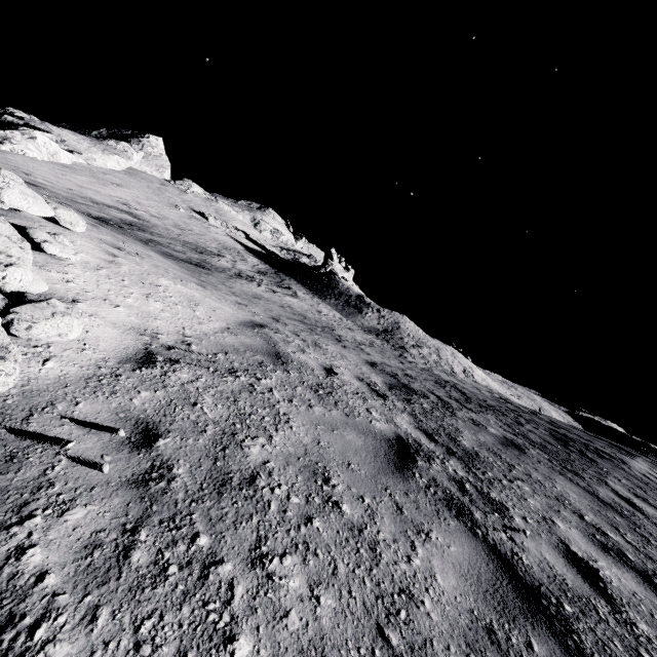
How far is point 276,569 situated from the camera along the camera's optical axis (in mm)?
1816

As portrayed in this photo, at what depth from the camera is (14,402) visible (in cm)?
217

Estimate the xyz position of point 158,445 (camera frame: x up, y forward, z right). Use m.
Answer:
(-0.83, 2.35, -1.22)

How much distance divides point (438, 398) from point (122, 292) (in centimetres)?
729

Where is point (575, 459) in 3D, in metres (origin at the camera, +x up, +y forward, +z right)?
(-3.05, 7.66, 5.76)

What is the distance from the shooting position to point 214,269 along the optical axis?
18.0 m

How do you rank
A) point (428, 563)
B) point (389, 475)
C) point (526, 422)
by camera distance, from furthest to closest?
1. point (526, 422)
2. point (389, 475)
3. point (428, 563)

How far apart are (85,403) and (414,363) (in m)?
15.8

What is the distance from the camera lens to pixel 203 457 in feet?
7.96

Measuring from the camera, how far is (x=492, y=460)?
518 cm

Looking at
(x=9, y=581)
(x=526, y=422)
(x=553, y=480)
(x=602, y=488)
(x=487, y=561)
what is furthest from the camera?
(x=526, y=422)

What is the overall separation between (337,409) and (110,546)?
302 centimetres

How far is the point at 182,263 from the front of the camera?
13.2 metres

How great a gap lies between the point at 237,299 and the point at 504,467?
7830 millimetres

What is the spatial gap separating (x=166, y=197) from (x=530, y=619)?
1609 inches

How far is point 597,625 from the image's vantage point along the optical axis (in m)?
2.44

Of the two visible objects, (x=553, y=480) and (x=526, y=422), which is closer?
(x=553, y=480)

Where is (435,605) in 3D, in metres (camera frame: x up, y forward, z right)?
(-1.71, 2.03, 0.66)

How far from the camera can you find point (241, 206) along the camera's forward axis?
178ft

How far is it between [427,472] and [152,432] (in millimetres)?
2848

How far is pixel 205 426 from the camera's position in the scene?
279 centimetres

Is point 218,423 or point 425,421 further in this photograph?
point 425,421

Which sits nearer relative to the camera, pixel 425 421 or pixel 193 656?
pixel 193 656
